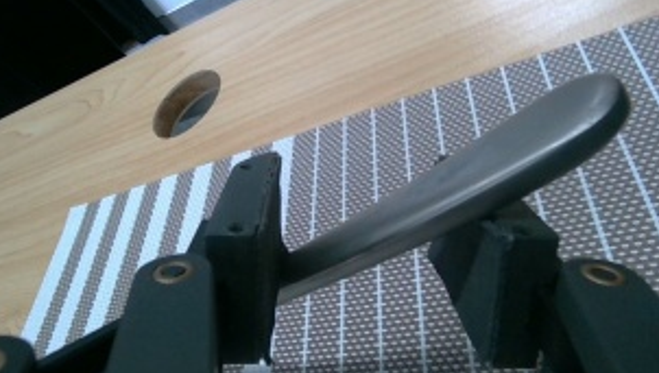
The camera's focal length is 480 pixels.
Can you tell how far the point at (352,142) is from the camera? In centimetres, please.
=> 19.1
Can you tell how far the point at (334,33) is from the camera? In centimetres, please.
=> 23.7
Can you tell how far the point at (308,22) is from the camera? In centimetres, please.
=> 25.3
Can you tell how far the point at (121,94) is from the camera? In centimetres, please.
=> 32.2
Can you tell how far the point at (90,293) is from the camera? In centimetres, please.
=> 22.2
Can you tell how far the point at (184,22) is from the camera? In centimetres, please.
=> 184.2
